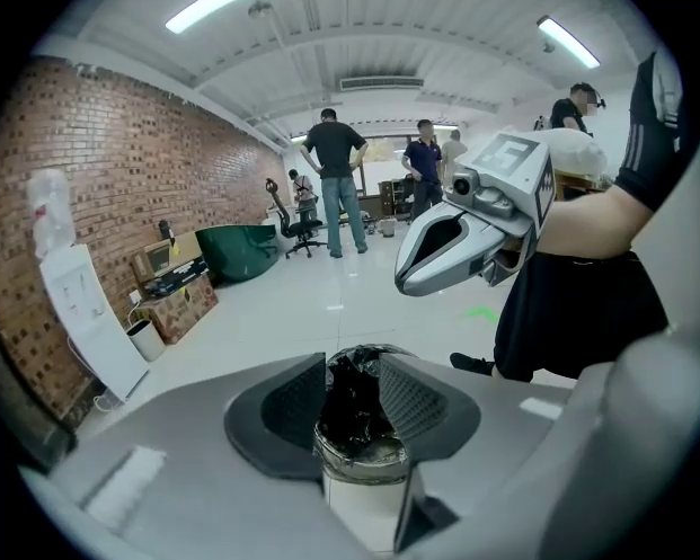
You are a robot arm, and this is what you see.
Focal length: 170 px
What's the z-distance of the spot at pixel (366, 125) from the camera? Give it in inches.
~149.8 in
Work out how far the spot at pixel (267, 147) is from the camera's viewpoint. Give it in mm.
~3332 mm
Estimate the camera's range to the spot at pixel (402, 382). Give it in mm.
~93 mm
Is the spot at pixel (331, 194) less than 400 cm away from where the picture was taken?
Yes
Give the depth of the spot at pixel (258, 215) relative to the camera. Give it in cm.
~297.9 cm
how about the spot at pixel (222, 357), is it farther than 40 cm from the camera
Yes
